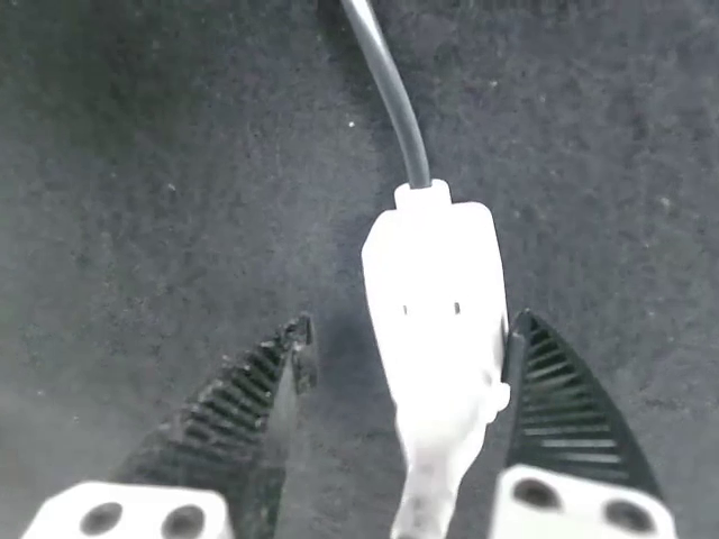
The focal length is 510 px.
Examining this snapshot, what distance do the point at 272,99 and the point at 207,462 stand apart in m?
0.081

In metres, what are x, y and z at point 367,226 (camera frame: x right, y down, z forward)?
(0.004, -0.009, 0.134)

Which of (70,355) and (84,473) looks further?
(84,473)

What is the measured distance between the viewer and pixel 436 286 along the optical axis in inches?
4.53

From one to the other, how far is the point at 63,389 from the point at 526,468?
0.543 feet

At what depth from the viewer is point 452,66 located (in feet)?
0.368

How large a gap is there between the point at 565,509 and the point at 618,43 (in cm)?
9.0

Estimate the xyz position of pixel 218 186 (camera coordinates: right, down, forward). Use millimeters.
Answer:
(-36, -20, 135)

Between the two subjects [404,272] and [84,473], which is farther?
[84,473]

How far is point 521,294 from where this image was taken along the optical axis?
0.450ft

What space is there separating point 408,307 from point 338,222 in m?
0.032

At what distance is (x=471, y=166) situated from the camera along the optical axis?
12.2cm

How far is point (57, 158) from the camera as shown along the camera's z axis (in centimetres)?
13.8

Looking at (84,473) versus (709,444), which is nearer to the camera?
(709,444)

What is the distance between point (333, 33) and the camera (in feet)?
0.369

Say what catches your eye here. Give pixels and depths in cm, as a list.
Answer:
- white socket (433, 282): 11.5 cm

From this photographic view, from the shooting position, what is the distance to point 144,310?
0.159 metres

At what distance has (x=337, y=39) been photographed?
11.3 cm
